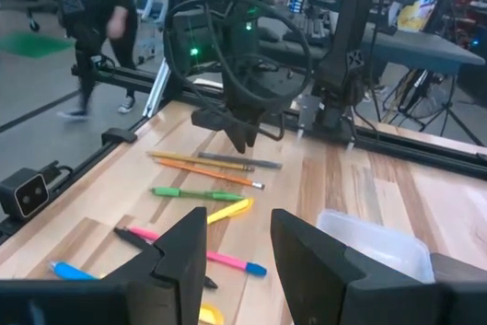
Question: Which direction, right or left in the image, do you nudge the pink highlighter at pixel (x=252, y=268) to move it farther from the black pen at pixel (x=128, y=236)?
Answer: right

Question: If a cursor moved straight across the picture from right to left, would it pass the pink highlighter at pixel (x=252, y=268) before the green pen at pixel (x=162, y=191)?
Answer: yes

